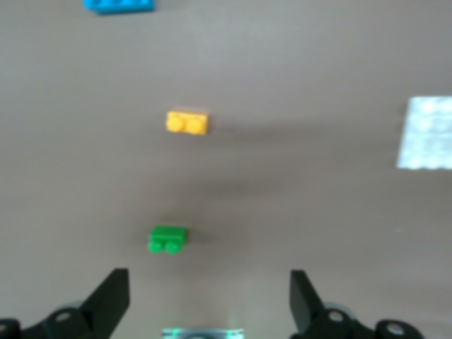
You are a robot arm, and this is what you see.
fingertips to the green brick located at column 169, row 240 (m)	0.380
